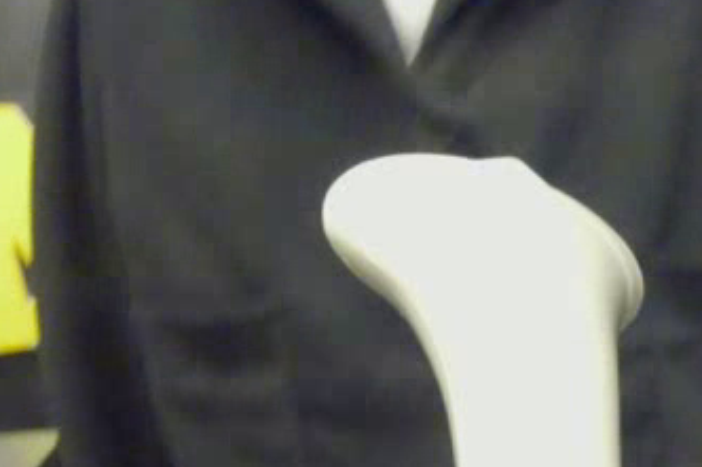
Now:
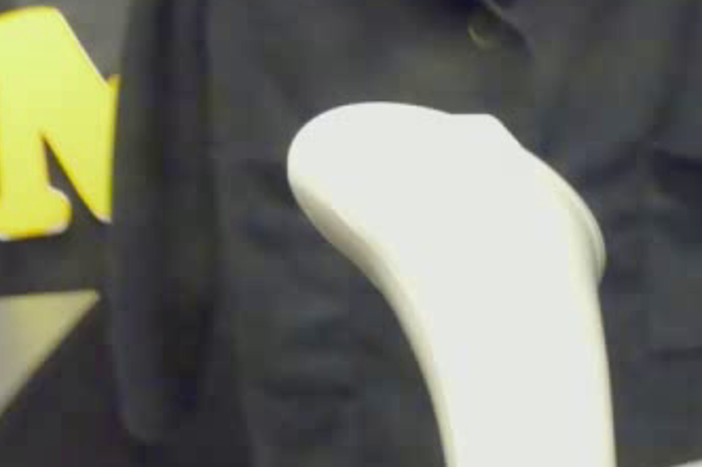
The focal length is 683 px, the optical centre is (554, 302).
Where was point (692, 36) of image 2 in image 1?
[699, 102]
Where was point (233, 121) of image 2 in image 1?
[141, 260]
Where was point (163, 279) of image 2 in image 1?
[101, 438]
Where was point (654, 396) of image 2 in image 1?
out of view
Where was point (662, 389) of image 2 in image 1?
out of view
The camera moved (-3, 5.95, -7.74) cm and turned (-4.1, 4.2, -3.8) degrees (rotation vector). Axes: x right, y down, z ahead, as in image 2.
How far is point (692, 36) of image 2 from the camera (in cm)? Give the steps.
Same point in image 1: (699, 102)
Lens distortion: too large to triangulate
Estimated depth ≈ 39.2 cm
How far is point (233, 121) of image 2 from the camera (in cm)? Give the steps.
Same point in image 1: (141, 260)
Lens distortion: too large to triangulate
Estimated depth ≈ 32.9 cm
